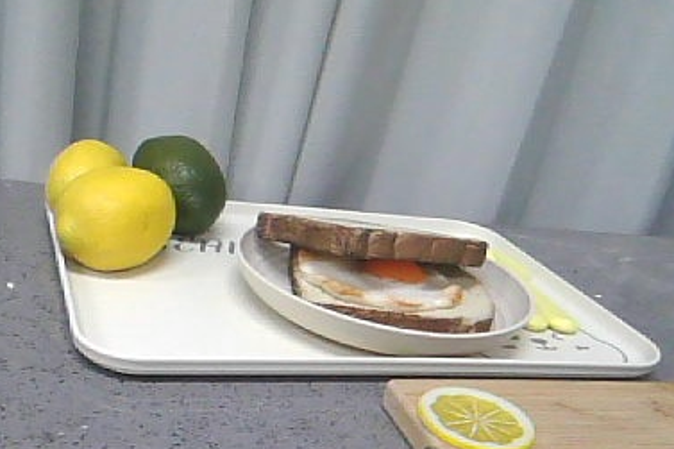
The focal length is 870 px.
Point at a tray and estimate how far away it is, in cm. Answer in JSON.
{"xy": [183, 313], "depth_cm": 52.3}
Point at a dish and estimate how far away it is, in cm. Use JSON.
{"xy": [285, 299], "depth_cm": 51.4}
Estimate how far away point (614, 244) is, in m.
0.843
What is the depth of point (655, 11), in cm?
83.8
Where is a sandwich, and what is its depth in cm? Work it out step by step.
Pixel: (397, 278)
Edges: (289, 262), (485, 290)
Apparent size = sqrt((485 - 289)^2 + (290 - 262)^2) = 198 px
Physical size: about 13.7 cm
Depth = focal length * physical size / apparent size = 870 * 13.7 / 198 = 60.2 cm
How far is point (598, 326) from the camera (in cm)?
62.4
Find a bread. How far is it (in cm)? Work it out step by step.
Pixel: (326, 237)
Edges: (255, 228), (484, 255)
Apparent size = sqrt((484 - 255)^2 + (255 - 228)^2) = 231 px
Physical size: about 15.3 cm
Depth = focal length * physical size / apparent size = 870 * 15.3 / 231 = 57.6 cm
